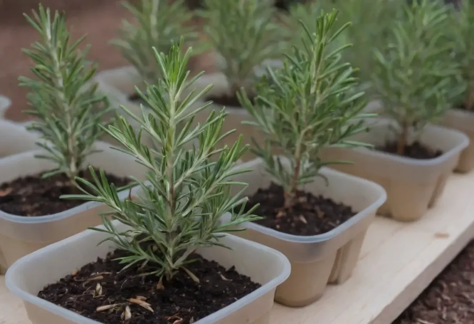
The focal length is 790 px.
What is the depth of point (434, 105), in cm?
50.6
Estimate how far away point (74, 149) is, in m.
0.437
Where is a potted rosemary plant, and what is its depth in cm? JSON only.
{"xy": [300, 171], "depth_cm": 43.8}
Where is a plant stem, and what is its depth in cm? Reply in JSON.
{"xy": [65, 107], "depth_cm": 42.9}
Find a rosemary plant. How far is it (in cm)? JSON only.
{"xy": [172, 176], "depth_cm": 35.3}
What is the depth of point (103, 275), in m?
0.372
